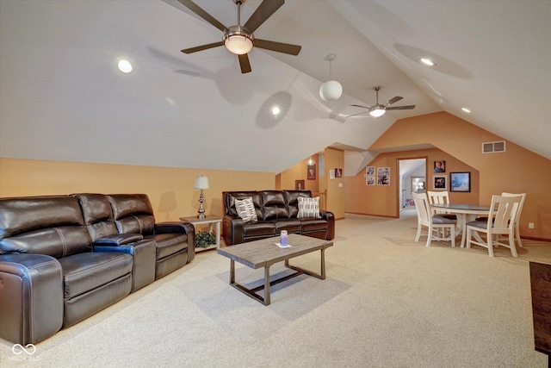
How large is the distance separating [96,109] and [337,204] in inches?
251

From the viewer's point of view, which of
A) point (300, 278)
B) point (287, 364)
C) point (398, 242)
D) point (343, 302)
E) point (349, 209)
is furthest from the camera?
point (349, 209)

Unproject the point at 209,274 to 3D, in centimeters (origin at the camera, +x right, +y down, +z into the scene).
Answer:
(-85, 117, 305)

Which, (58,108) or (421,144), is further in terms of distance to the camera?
(421,144)

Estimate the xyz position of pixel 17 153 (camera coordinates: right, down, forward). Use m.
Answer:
(-3.11, -0.36, 2.86)

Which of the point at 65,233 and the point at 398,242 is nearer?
the point at 65,233

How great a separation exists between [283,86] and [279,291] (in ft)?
10.7

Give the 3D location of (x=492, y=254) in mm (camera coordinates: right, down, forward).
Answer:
(3394, 1107, 3715)

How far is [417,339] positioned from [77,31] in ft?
13.3

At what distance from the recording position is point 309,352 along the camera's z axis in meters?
1.65

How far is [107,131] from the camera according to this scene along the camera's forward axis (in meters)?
3.23

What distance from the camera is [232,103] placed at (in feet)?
12.7

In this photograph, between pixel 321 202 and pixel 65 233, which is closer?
pixel 65 233

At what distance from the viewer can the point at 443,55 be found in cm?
231

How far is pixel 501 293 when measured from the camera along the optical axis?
8.19 ft

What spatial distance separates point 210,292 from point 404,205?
35.5 feet

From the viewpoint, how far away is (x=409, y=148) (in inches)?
289

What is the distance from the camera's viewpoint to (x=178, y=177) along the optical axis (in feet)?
14.6

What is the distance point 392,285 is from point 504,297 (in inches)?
41.0

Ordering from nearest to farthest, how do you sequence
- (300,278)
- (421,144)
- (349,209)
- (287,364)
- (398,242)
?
(287,364)
(300,278)
(398,242)
(421,144)
(349,209)

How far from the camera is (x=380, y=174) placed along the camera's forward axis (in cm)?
816

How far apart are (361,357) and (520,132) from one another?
4.29 meters

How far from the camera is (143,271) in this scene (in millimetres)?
2580
